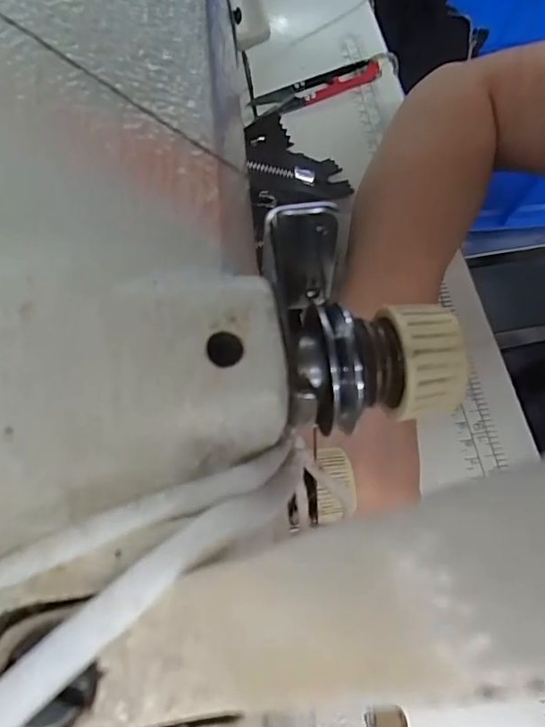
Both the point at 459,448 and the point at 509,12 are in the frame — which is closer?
the point at 459,448

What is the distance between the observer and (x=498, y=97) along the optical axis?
29.2cm

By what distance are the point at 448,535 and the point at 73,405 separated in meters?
0.224

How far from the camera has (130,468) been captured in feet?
0.286

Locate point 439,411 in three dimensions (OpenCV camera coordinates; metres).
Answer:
(0.091, 0.026, 0.288)

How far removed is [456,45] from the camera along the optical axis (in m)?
0.671

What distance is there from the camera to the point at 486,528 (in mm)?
265

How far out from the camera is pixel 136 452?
90mm

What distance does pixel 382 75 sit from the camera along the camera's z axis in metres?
0.384

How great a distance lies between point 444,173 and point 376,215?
1.59 inches

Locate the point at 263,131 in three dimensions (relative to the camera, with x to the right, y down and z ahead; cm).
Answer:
(-0.6, -15.0, 33.1)

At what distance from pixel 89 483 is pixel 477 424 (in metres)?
0.246

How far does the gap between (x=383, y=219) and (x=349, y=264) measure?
30 mm

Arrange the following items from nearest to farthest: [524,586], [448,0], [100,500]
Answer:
[100,500] < [524,586] < [448,0]

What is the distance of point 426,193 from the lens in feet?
0.913

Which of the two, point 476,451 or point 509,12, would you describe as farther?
point 509,12

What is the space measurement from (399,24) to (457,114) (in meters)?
0.441

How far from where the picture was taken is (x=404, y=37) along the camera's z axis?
625mm

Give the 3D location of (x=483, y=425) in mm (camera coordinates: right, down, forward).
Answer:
(114, 33, 286)

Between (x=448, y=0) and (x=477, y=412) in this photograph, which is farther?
(x=448, y=0)

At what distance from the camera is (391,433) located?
9.14 inches

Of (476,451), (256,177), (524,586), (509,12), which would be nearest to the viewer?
(524,586)

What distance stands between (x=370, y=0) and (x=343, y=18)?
27mm
